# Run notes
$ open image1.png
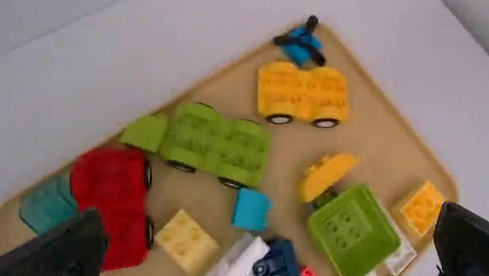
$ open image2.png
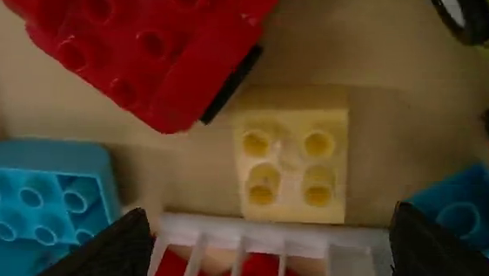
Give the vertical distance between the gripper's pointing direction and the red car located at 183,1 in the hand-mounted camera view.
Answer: 0.059 m up
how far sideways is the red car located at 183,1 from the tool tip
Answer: 0.020 m left
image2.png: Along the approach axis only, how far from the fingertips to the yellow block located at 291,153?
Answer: 0.007 m
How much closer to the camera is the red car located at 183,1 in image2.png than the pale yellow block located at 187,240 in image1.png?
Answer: 0.206 m
